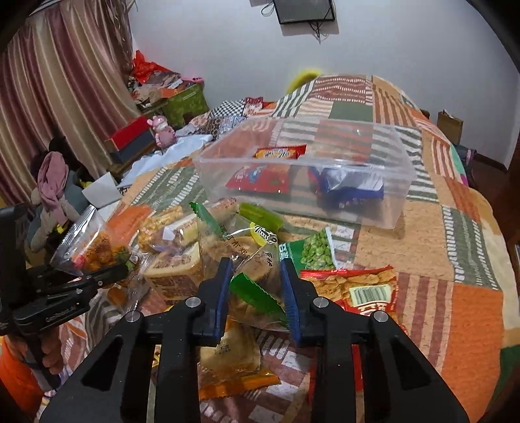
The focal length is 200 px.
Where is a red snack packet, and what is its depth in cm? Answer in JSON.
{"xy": [291, 152], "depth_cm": 30.0}
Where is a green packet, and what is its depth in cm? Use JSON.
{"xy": [313, 253], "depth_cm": 17.2}
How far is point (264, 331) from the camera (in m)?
0.142
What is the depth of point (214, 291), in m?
0.087
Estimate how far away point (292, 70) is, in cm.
123.6
